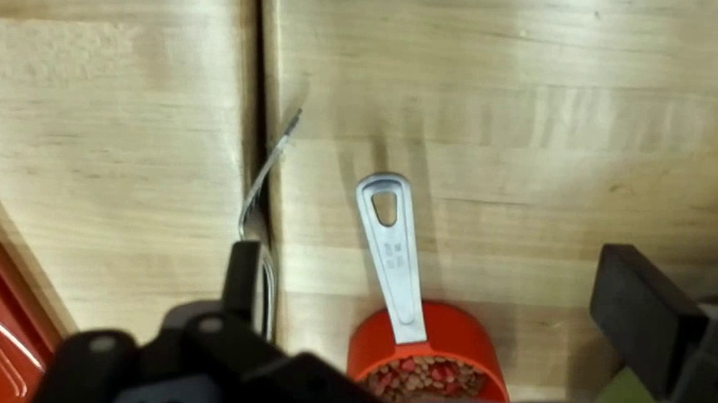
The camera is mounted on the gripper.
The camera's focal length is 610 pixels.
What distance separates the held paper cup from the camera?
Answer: Can't see any held paper cup
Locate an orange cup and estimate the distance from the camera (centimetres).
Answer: (x=452, y=330), 26.8 cm
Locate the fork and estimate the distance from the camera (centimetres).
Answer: (x=255, y=221), 26.1 cm
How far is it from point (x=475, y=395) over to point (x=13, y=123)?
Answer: 24.4 cm
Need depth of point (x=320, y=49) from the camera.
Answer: 22.4 cm
